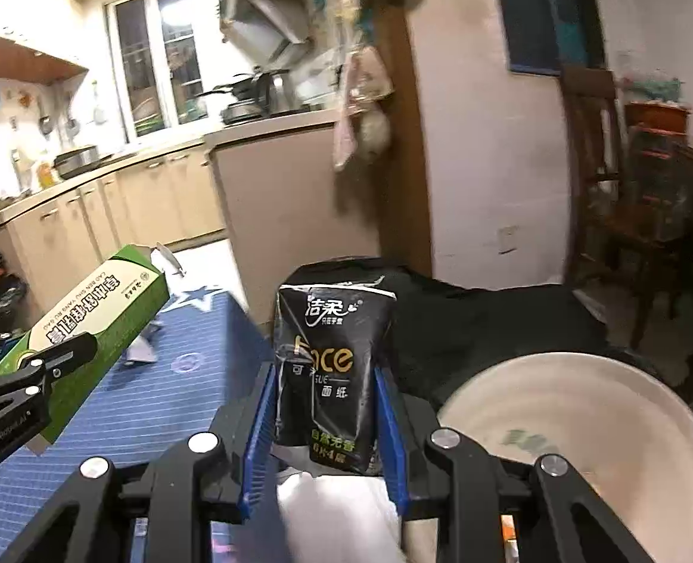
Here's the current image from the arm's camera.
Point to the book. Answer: I can't answer that: there isn't a book in the photo.
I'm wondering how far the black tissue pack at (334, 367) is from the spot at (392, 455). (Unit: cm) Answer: approx. 3.9 cm
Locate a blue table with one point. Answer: (155, 403)
